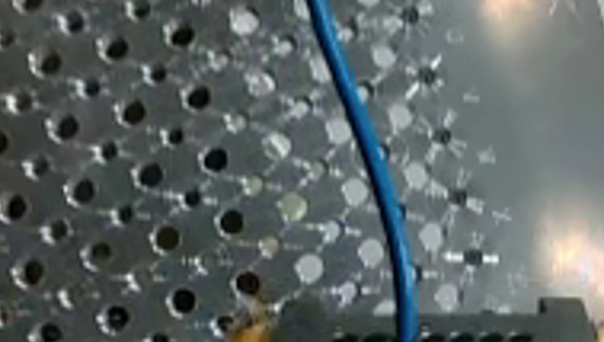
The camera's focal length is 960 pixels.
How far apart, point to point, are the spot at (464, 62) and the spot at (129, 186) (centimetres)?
I'd say 11.0 centimetres.
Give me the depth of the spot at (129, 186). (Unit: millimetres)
Its depth is about 297 millimetres.
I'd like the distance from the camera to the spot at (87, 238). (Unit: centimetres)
Around 29.6 centimetres.
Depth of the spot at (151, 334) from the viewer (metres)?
It's 0.294 metres away.
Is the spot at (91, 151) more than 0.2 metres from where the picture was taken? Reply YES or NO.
YES
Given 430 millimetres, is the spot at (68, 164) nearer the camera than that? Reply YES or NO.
YES
